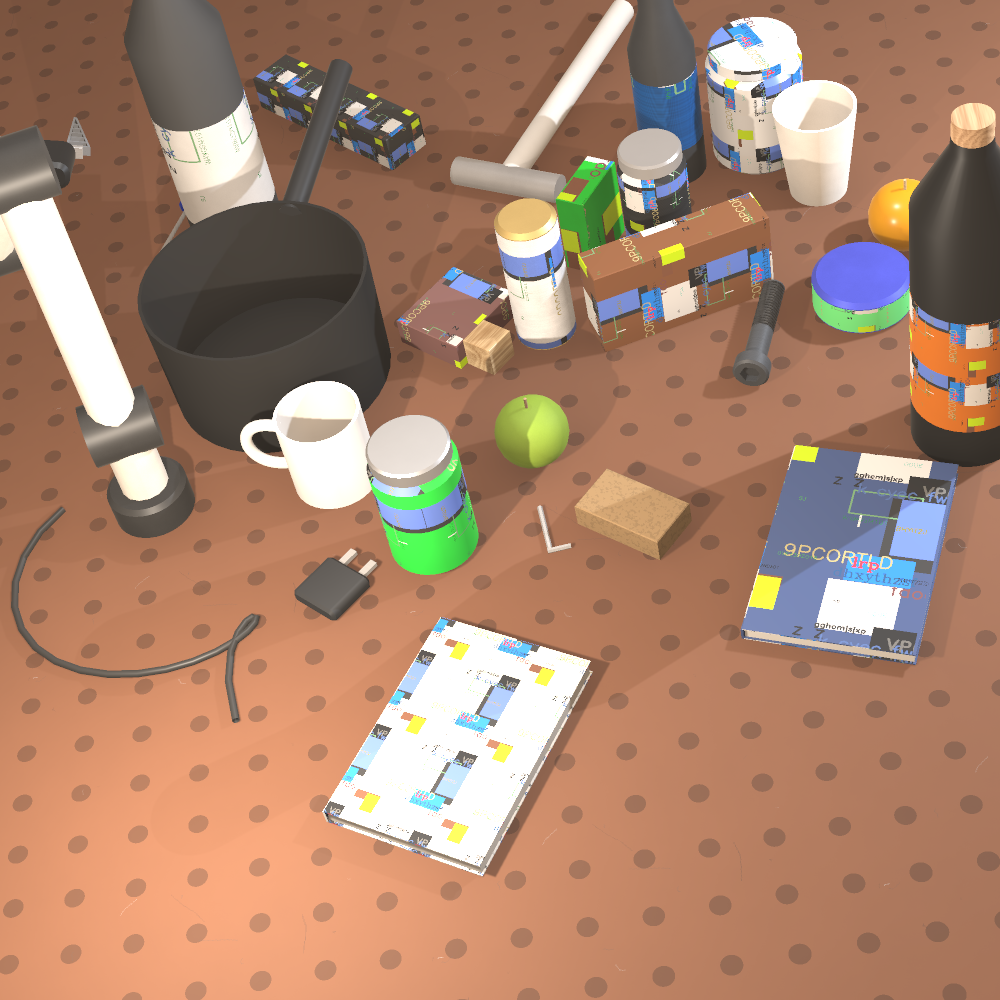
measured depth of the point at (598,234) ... 1.76m
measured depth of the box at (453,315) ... 1.73m
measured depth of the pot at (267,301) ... 1.81m
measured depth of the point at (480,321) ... 1.72m
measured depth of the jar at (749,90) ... 1.75m
